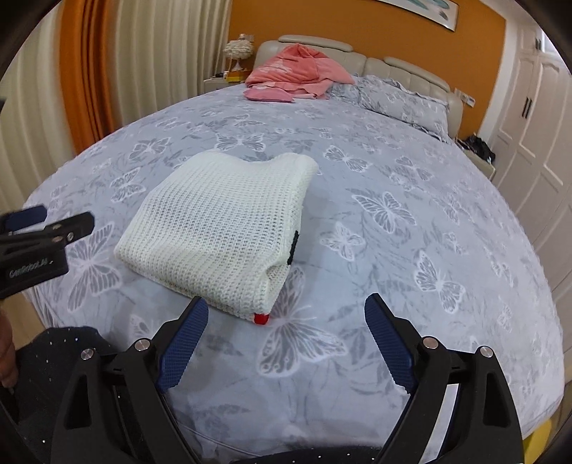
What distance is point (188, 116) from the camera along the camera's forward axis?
673mm

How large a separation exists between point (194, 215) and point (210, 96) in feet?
3.445

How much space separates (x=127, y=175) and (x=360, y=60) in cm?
186.7

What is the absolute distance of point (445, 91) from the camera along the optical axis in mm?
1184

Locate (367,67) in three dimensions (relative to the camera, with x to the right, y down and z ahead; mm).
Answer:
(644, -1390, 1293)

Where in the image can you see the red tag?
(261, 318)

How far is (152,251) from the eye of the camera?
22.2 cm

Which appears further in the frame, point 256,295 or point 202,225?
point 202,225

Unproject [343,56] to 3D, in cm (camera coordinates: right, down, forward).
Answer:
(45.9, -149.8, 129.3)

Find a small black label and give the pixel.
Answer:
(293, 248)

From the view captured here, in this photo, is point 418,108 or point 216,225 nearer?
point 216,225

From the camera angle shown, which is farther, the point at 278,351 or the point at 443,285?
the point at 443,285

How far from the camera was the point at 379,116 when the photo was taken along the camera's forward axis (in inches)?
43.16

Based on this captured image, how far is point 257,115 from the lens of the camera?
0.741m

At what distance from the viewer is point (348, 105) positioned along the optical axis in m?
1.124

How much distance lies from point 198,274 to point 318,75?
4.880ft

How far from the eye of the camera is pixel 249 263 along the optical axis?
0.211 m

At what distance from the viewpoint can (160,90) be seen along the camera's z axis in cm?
122.0

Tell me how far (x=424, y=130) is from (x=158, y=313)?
5.228 ft
